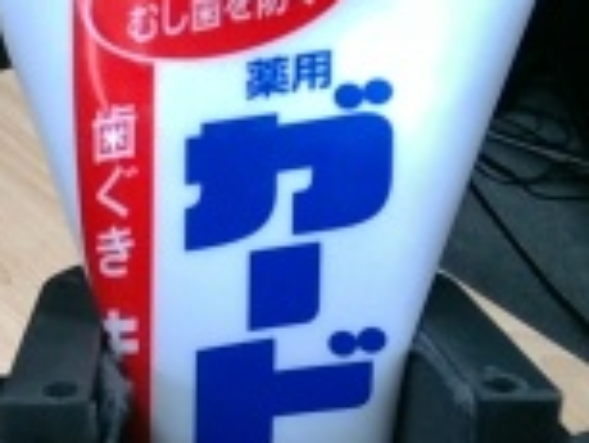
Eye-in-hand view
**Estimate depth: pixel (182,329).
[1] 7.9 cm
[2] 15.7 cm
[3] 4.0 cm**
1

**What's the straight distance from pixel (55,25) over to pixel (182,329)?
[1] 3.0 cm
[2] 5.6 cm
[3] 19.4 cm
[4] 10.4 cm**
1

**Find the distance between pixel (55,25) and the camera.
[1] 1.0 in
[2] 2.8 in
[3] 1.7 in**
2

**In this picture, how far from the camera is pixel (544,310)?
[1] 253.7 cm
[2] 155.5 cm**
2

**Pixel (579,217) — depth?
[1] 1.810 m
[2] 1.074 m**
1

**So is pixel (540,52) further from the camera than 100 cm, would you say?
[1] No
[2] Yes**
2

